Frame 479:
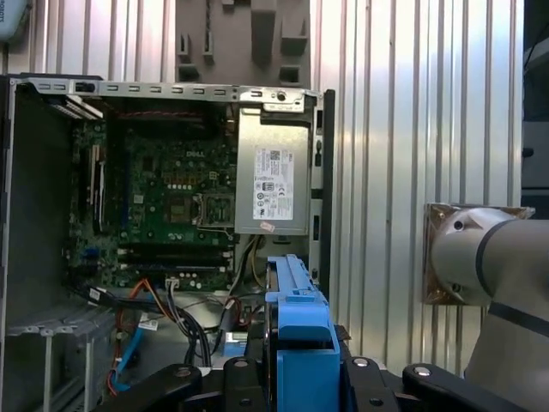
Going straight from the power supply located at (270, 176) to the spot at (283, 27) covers 26.5 cm.
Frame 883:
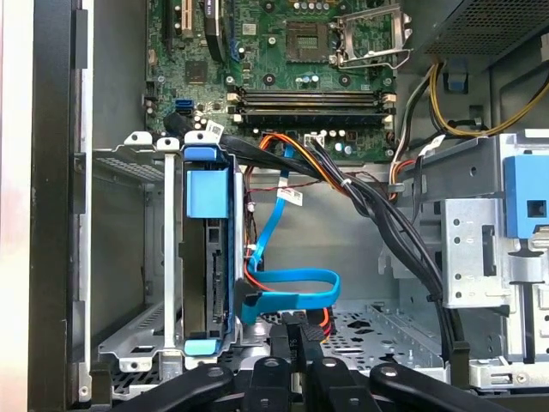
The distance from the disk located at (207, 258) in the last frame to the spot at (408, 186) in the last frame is 19.7 cm.
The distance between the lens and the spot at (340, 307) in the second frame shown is 34.2 cm.
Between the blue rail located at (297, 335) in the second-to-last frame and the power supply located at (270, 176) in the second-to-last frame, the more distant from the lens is the power supply.
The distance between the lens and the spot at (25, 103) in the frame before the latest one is 36.5 cm.
